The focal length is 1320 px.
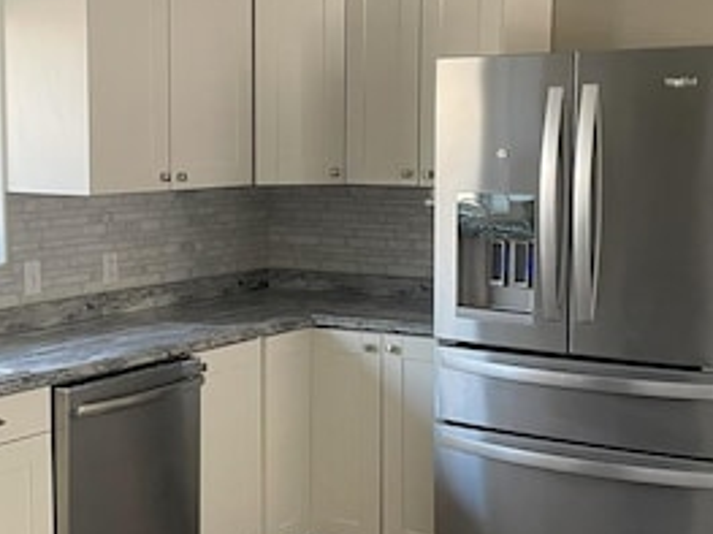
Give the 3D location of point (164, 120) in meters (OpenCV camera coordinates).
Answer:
(-0.63, -0.48, 4.28)

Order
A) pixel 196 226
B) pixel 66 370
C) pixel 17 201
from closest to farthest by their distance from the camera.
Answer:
pixel 66 370 → pixel 17 201 → pixel 196 226

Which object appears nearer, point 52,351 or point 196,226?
point 52,351

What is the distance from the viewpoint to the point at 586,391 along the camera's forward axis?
3799 mm

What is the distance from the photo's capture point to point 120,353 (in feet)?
12.2

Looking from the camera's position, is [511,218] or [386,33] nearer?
[511,218]

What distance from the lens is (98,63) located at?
157 inches

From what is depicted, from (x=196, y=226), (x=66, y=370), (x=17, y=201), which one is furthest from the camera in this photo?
(x=196, y=226)

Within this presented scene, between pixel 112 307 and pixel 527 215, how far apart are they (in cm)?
157

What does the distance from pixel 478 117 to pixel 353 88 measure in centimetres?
92

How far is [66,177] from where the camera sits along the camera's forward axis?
159 inches

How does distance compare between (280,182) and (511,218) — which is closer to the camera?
(511,218)

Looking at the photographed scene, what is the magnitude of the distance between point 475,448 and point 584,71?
116 centimetres

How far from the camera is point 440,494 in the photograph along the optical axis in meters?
4.15

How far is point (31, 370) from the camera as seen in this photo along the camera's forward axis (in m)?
3.48

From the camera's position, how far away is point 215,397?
13.5ft

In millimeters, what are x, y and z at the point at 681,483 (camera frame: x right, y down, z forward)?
(892, 599, 3694)

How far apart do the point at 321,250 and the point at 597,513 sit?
5.95 ft

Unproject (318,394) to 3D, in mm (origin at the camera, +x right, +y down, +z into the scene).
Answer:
(-134, 442, 4559)

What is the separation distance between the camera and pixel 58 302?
14.3 ft

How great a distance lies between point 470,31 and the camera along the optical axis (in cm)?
450

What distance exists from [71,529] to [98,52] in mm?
1447

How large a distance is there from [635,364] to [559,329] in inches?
9.1
